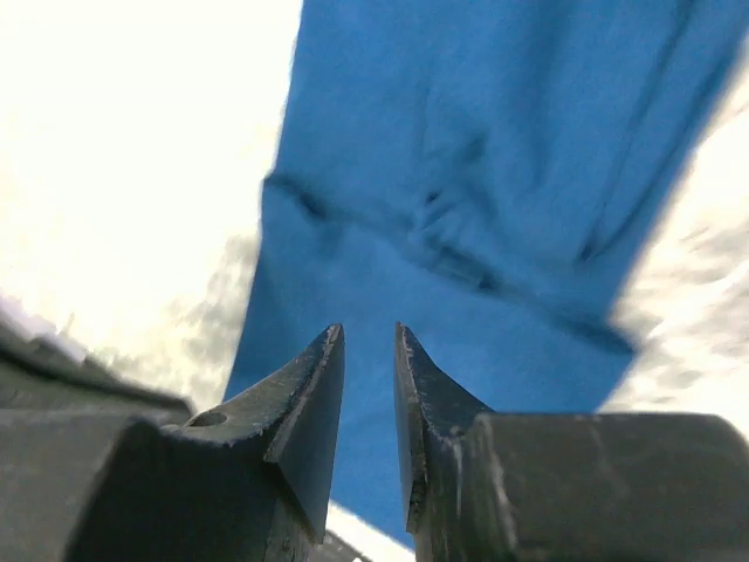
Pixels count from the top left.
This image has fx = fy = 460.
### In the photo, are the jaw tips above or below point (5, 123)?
Below

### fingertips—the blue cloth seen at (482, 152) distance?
Approx. 12.2cm

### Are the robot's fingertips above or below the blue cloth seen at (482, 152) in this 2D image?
Below

